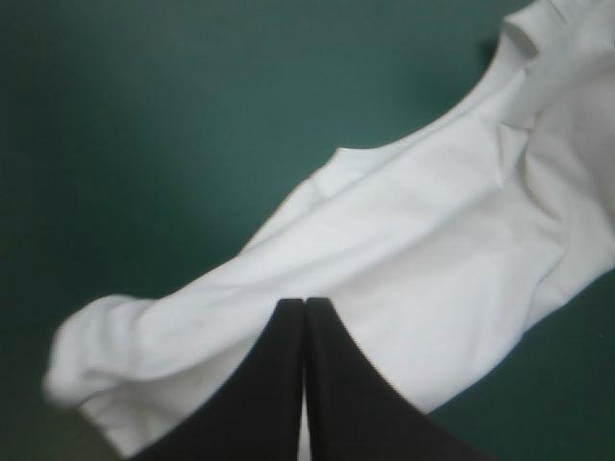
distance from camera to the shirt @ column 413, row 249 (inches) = 10.7
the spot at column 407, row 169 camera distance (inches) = 10.5
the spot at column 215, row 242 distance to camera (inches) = 10.7
